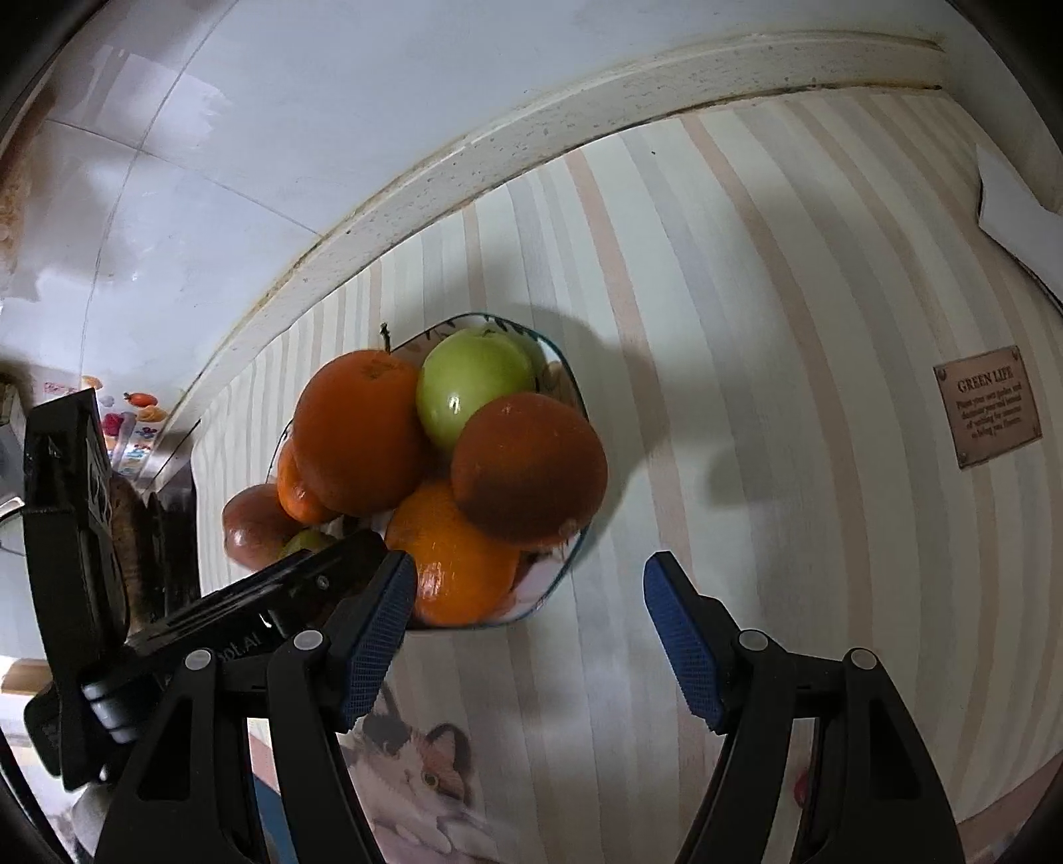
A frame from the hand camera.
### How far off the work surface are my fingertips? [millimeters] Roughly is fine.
63 mm

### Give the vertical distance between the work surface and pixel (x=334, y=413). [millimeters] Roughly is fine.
77 mm

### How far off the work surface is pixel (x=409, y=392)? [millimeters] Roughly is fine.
51 mm

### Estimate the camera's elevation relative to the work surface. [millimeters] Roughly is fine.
181 mm

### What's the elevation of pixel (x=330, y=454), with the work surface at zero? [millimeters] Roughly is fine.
75 mm

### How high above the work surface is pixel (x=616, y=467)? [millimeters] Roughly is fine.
0 mm

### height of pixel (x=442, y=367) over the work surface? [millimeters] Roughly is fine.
59 mm

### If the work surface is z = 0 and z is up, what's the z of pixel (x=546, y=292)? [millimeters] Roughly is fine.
0 mm

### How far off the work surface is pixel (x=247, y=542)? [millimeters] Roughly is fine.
67 mm

